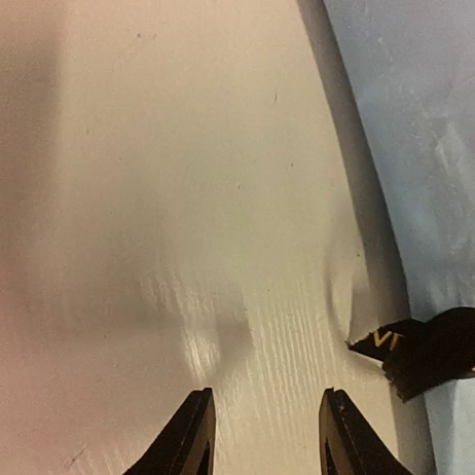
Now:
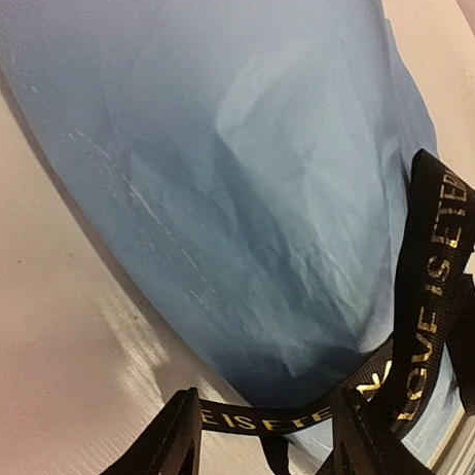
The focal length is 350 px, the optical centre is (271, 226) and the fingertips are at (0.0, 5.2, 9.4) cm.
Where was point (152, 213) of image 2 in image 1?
[447, 168]
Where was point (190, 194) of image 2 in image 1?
out of view
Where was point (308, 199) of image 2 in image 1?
out of view
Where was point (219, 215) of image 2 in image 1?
out of view
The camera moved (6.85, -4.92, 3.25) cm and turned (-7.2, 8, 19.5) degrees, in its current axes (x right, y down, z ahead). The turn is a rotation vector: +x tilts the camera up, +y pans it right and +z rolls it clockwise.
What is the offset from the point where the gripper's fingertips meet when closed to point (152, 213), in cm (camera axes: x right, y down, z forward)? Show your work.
In image 1: (447, 168)
Lens distortion: too large to triangulate
Depth ≈ 9.6 cm
Right of the camera = (x − centre x) × depth / focal length = (152 − 271) × 9.6 / 350 = -3.3 cm
Down from the camera = (y − centre y) × depth / focal length = (213 − 226) × 9.6 / 350 = -0.4 cm
Offset = (right, down, depth) − fingertips = (-3.3, -0.4, 9.6) − (0.0, 5.2, 9.4) = (-3.3, -5.6, 0.2) cm
Would the fingertips close on that exact spot? no
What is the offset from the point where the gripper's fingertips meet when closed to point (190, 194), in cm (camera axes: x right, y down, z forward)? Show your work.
In image 1: out of view, so can't triangulate
Depth ≈ 9.1 cm
Right of the camera = (x − centre x) × depth / focal length = (190 − 271) × 9.1 / 350 = -2.1 cm
Down from the camera = (y − centre y) × depth / focal length = (194 − 226) × 9.1 / 350 = -0.8 cm
Offset = (right, down, depth) − fingertips = (-2.1, -0.8, 9.1) − (0.0, 5.2, 9.4) = (-2.1, -6.0, -0.3) cm
Would the fingertips close on that exact spot? no
